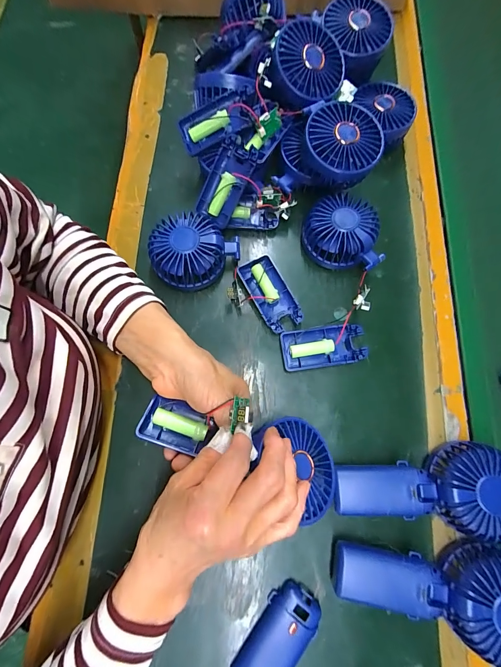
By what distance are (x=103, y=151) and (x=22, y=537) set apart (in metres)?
1.739

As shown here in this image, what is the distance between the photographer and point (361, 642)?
0.281m

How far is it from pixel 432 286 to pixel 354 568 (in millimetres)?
319

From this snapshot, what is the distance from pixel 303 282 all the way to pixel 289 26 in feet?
0.904

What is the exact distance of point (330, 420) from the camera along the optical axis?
0.330m

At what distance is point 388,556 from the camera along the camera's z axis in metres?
0.277

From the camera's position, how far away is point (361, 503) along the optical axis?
0.286m

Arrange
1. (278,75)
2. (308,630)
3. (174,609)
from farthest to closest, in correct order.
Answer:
1. (278,75)
2. (308,630)
3. (174,609)

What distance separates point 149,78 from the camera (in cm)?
43.9

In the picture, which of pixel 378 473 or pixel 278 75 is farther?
pixel 278 75

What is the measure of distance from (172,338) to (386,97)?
16.45 inches

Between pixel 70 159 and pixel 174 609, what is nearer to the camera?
pixel 174 609

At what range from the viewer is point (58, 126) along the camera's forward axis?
4.915 ft

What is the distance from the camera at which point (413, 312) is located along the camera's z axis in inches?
14.29

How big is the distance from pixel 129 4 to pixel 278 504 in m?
0.685

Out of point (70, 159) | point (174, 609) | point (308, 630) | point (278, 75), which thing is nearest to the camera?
point (174, 609)

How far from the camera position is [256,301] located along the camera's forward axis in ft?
1.142

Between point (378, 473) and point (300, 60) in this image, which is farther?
point (300, 60)

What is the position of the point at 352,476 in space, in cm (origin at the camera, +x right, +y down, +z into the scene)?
(10.0, 14.1, 29.4)

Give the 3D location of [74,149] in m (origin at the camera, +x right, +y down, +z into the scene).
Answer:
(-0.889, -0.932, 1.515)

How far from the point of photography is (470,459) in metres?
0.286

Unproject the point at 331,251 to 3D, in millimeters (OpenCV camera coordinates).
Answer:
(93, -95, 347)

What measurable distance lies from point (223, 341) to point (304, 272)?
133 millimetres
